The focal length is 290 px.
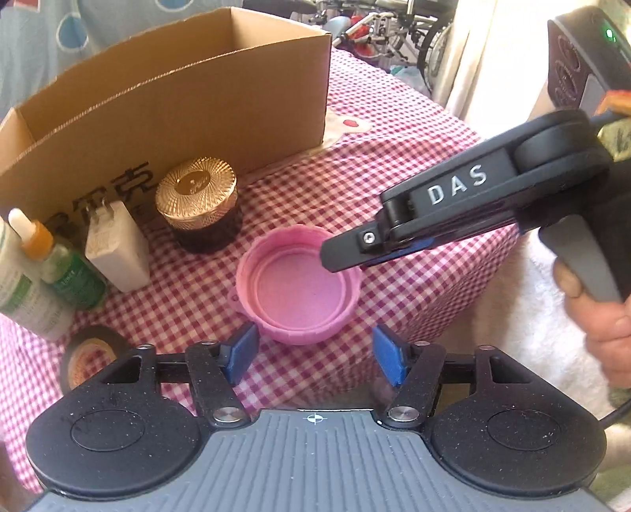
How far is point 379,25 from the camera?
851 mm

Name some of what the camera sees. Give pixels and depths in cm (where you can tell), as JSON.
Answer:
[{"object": "white plug adapter", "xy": [116, 252], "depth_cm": 14.6}, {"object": "white tube", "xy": [24, 299]}, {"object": "dropper bottle", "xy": [59, 264]}, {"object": "tape roll", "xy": [90, 354], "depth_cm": 14.2}, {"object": "gold-lidded jar", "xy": [197, 204], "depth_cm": 16.5}]

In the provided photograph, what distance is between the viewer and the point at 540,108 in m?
0.739

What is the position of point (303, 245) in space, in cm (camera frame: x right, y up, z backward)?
(-0.8, 0.9, -18.7)

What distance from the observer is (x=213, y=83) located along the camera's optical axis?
15.6cm

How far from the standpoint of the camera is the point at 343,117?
0.966 feet

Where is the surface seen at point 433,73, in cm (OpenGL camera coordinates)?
(53.9, 86.1, -109.3)

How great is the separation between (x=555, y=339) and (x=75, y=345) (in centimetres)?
37.6

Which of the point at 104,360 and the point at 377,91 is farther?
the point at 377,91

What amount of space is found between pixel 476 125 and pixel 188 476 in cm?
132.3

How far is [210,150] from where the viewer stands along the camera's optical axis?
0.644ft

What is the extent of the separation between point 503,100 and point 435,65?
15.90 inches

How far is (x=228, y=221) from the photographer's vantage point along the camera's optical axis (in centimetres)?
18.6

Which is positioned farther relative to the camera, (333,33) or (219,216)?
(333,33)

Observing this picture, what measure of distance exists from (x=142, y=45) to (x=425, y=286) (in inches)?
15.32

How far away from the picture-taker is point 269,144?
8.95 inches

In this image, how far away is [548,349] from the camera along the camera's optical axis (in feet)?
0.645

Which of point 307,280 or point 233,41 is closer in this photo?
point 307,280
